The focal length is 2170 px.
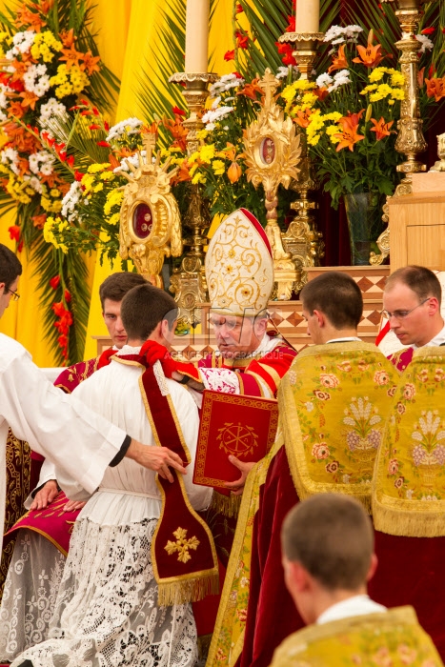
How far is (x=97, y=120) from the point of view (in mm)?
14542

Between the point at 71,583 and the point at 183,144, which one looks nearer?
the point at 71,583

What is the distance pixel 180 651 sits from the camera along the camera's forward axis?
7679 millimetres

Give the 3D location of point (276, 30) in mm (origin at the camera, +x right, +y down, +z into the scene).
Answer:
(332, -1849, 13250)

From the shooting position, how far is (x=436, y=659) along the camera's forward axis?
3.81 metres

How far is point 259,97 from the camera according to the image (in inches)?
482

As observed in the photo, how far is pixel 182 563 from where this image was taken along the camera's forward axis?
25.1 feet

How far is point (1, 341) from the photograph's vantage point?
23.8 ft

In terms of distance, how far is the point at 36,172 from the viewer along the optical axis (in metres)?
15.6

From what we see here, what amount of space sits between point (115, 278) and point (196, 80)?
3499 mm

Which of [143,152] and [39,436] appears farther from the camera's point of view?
[143,152]

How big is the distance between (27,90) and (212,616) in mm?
7539

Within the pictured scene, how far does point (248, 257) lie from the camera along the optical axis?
9393mm

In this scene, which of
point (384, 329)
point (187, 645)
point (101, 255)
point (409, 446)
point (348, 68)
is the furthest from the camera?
point (101, 255)

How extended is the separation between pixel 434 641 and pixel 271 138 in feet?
17.3

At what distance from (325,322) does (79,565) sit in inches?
59.5

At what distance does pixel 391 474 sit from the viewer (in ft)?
21.5

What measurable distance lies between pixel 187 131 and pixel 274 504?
247 inches

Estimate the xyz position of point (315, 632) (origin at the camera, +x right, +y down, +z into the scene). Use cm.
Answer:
(16, 51, 373)

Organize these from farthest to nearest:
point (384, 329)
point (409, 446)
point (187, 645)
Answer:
point (384, 329), point (187, 645), point (409, 446)

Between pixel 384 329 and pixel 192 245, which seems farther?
pixel 192 245

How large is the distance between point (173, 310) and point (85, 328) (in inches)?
365

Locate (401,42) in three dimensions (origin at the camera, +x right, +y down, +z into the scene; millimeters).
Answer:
(904, -1468, 10938)
